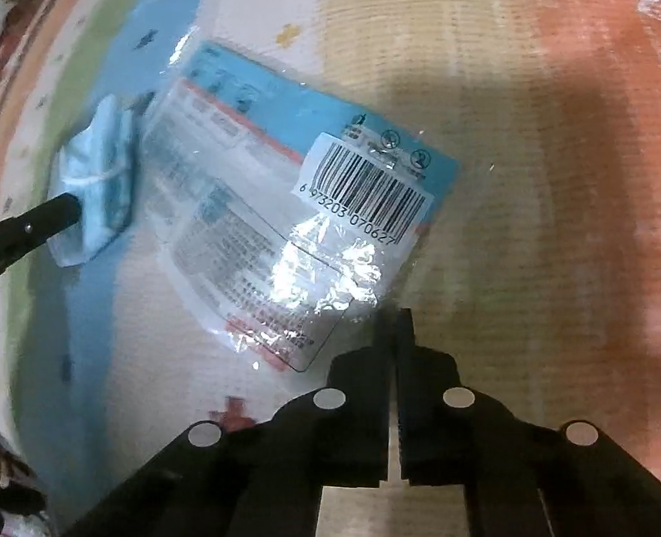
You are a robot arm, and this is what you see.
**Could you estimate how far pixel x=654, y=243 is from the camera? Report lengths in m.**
0.089

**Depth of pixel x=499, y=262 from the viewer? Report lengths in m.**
0.109

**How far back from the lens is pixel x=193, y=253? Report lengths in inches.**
6.2

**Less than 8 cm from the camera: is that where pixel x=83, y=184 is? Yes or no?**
no

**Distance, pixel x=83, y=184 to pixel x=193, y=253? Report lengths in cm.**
9.9

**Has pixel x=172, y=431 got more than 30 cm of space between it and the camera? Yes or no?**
no

